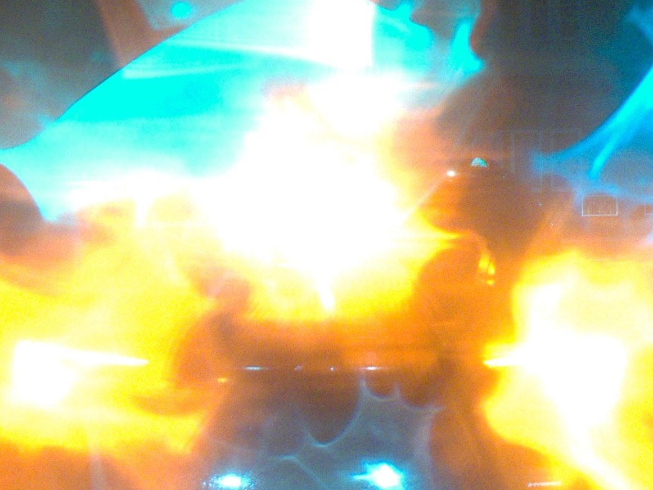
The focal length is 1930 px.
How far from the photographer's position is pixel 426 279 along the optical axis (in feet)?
15.5

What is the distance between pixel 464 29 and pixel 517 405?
44591 millimetres

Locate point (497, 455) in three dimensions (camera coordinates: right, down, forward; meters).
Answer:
(0.42, 0.51, 4.69)

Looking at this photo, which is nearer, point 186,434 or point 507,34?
point 186,434

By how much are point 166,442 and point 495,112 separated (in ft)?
146

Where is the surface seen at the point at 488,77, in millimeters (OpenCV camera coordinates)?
(4111, -4227, 48874)

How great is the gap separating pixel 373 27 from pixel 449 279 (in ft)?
149

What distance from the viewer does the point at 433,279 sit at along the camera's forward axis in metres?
4.63

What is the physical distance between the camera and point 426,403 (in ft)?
15.5

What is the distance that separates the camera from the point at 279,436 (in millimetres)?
4703

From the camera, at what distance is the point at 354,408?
4.73m

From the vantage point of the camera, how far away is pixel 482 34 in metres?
48.9

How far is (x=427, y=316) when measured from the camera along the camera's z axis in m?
4.74

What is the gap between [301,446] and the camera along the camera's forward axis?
4.72 meters

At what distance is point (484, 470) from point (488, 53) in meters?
44.6

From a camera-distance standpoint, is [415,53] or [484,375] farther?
[415,53]

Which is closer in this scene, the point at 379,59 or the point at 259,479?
the point at 259,479

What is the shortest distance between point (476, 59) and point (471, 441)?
146 ft

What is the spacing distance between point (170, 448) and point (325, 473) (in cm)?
39

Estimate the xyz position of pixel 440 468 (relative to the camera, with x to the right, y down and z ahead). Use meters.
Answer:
(0.28, 0.54, 4.70)

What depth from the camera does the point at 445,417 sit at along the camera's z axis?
4.75 m
